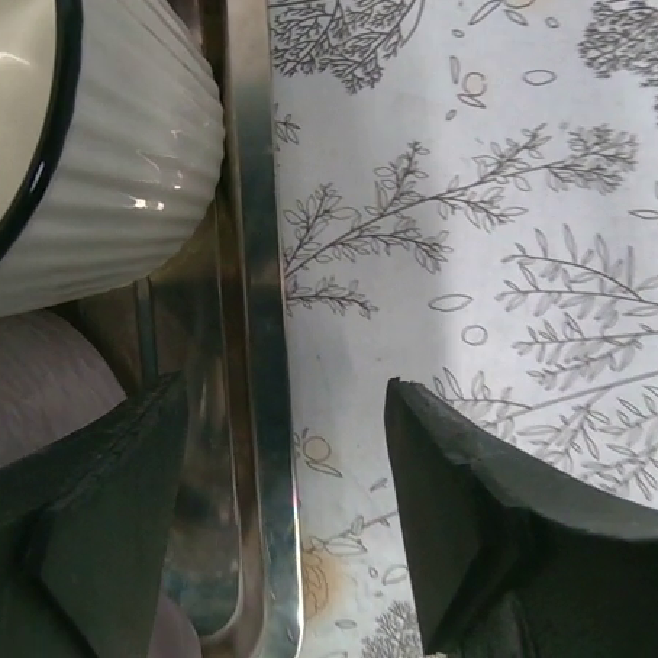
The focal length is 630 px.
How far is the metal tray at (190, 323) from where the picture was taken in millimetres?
180

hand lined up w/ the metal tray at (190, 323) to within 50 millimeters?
Yes.

